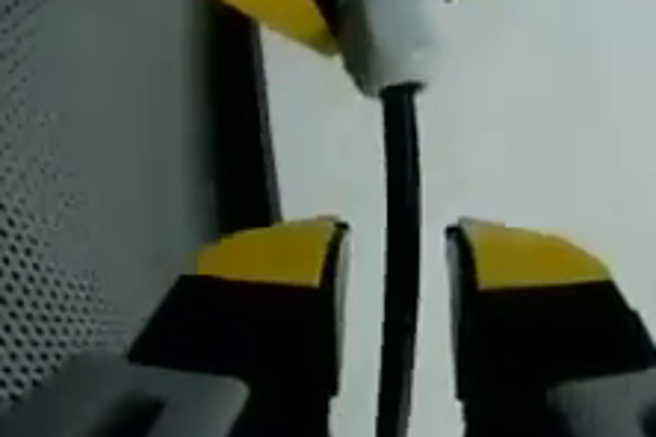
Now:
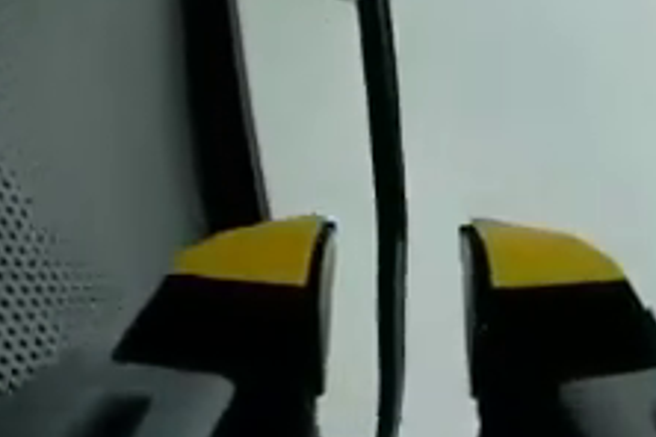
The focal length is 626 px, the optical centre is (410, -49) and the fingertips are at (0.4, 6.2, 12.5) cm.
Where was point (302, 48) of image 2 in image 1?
[323, 107]
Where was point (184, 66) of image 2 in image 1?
[211, 114]
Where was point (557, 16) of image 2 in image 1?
[573, 86]
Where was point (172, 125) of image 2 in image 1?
[197, 173]
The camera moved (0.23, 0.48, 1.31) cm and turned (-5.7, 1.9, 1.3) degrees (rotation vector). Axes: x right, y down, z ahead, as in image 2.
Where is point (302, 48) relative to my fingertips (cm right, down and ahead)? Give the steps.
In image 1: (323, 107)
Lens distortion: too large to triangulate
Depth ≈ 26.2 cm
Right of the camera = (x - centre x) × depth / focal length = (302 - 410) × 26.2 / 626 = -4.5 cm
Down from the camera = (y - centre y) × depth / focal length = (48 - (-49)) × 26.2 / 626 = 4.1 cm
Offset = (right, down, depth) - fingertips = (-4.5, 4.1, 26.2) - (0.4, 6.2, 12.5) = (-4.9, -2.1, 13.7) cm
Between the fingers? no
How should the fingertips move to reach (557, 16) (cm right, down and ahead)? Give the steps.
In image 1: (573, 86)
Lens distortion: small
Without the rotation = (573, 86) rotated by (5.7, -1.9, -1.3) degrees = (551, 18)
Disparity in x = 551 - 557 = -6 px, too small to triangulate
Depth ≈ 32.7 cm
Right of the camera ≈ 7.8 cm
Down from the camera ≈ 3.5 cm
Offset = (right, down, depth) - fingertips = (7.8, 3.5, 32.7) - (0.4, 6.2, 12.5) = (7.4, -2.7, 20.2) cm
Between the fingers? no
